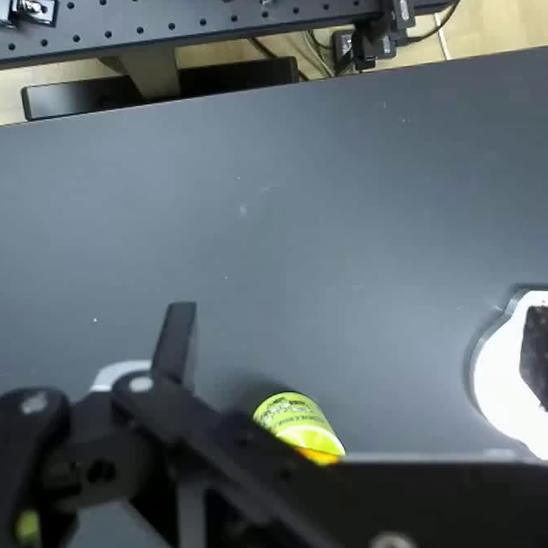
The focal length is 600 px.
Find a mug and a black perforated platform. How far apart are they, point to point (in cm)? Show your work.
Mug: at (294, 416), depth ≈ 57.2 cm
Black perforated platform: at (116, 6), depth ≈ 55.8 cm
Gap across the image ≈ 41.9 cm
Depth gap = 57.2 - 55.8 = 1.4 cm
Distance = √(gap across the image² + depth gap²) = √(41.9² + 1.4²) = 41.9 cm
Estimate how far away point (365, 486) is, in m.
0.081
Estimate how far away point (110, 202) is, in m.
0.613
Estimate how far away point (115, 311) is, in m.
0.630
